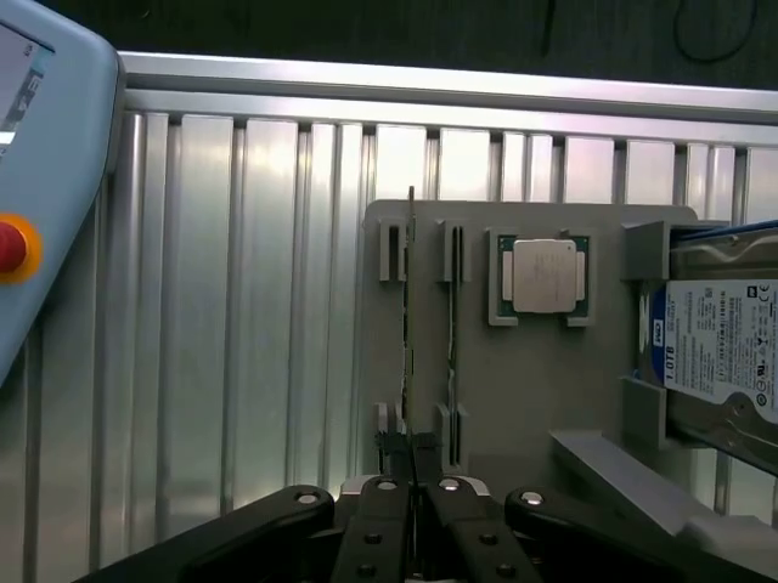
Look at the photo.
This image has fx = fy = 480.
| grip width for the square silver processor chip located at (x=543, y=261) | 0.037 meters |
| the square silver processor chip located at (x=543, y=261) depth | 0.280 meters |
| distance camera to the blue label located at (x=658, y=322) | 0.270 meters |
